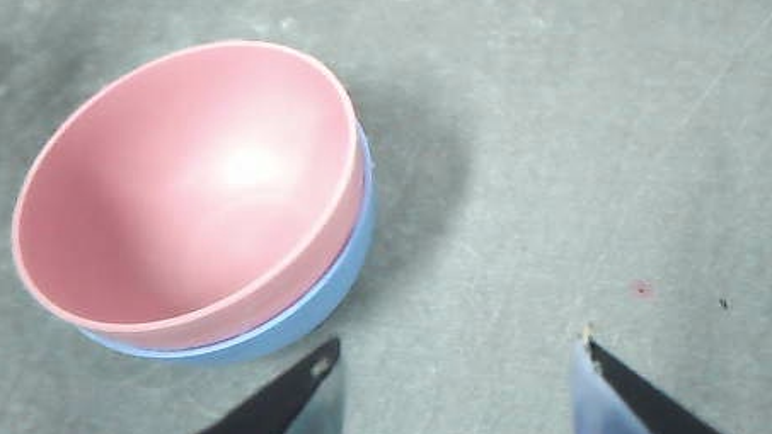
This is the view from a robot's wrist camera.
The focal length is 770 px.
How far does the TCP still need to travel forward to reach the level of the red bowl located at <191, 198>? 266 millimeters.
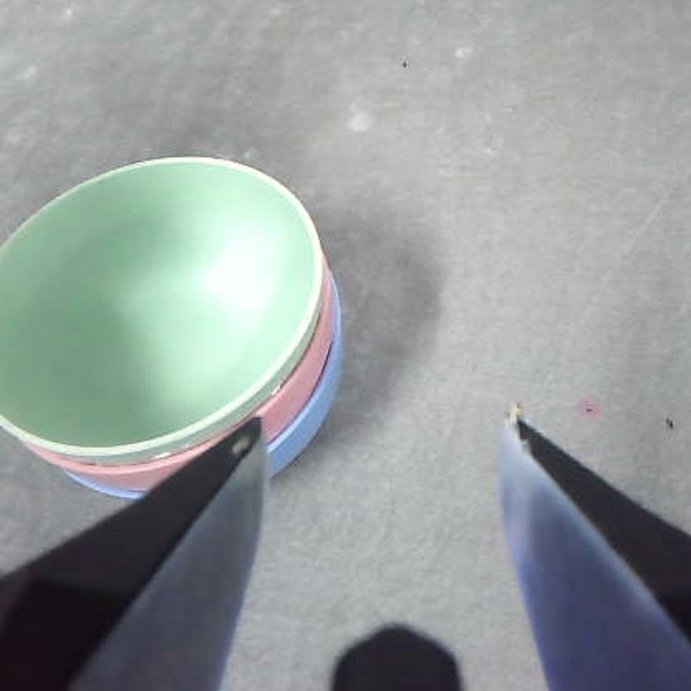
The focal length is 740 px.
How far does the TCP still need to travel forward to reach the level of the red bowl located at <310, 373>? 169 millimeters.
